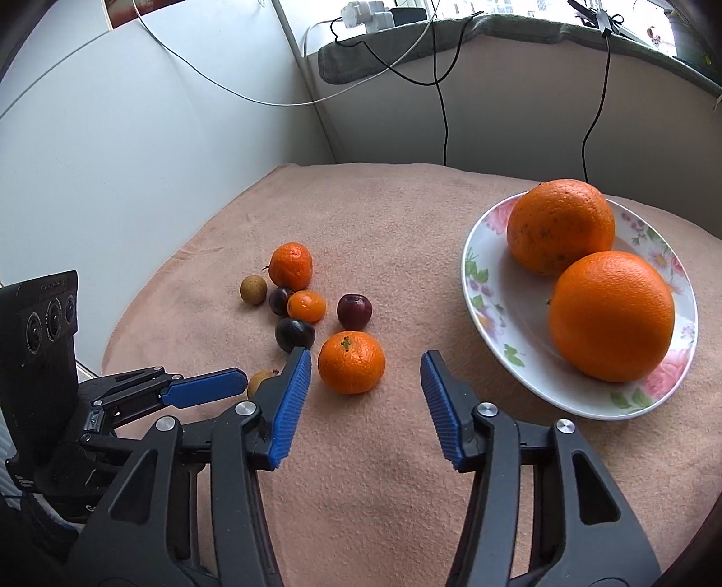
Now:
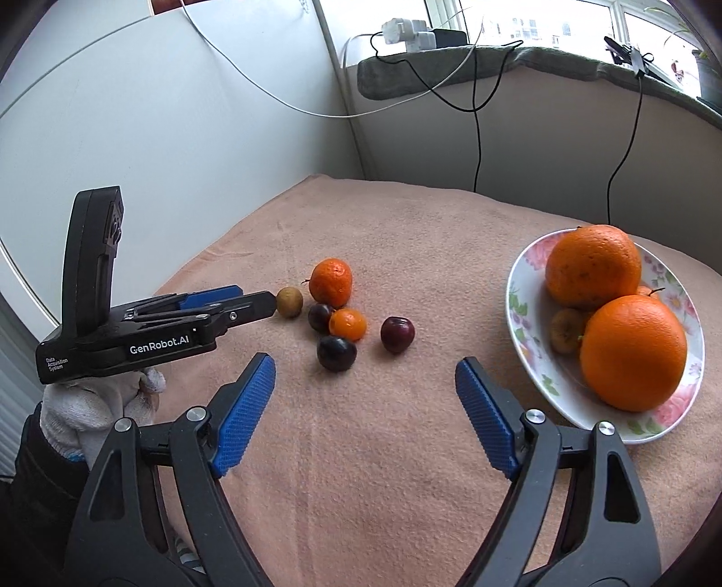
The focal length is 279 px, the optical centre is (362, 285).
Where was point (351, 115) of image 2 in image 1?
[313, 101]
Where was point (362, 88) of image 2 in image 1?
[324, 74]
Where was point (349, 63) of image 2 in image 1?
[309, 52]
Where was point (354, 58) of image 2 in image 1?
[314, 46]
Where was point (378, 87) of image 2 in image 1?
[339, 71]
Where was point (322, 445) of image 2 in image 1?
hidden
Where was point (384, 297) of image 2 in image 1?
[344, 276]
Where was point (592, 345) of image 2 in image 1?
[559, 309]
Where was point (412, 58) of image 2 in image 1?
[369, 38]
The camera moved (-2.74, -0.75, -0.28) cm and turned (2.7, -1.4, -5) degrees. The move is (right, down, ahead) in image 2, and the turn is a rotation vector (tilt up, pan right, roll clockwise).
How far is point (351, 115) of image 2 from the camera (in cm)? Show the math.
Match in image 1: (313, 101)
Lens distortion: too large to triangulate
Depth ≈ 49.2 cm
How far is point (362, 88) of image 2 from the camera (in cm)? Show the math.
Match in image 1: (324, 74)
Lens distortion: too large to triangulate
Depth ≈ 42.2 cm
